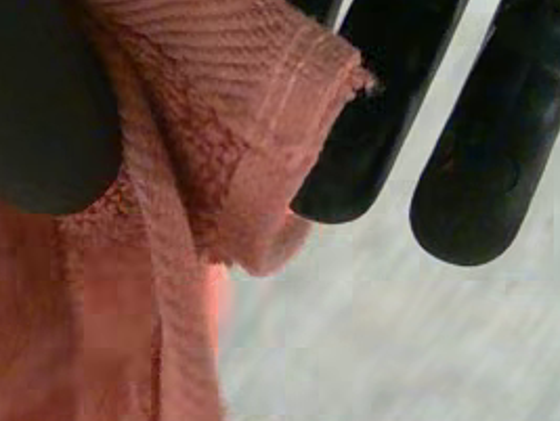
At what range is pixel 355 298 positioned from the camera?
0.588 meters

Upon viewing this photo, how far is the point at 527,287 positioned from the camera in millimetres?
577

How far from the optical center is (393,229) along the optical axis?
59.1 centimetres

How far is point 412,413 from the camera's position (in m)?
0.576

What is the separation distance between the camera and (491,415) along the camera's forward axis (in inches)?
22.47

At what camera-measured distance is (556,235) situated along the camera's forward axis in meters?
0.578
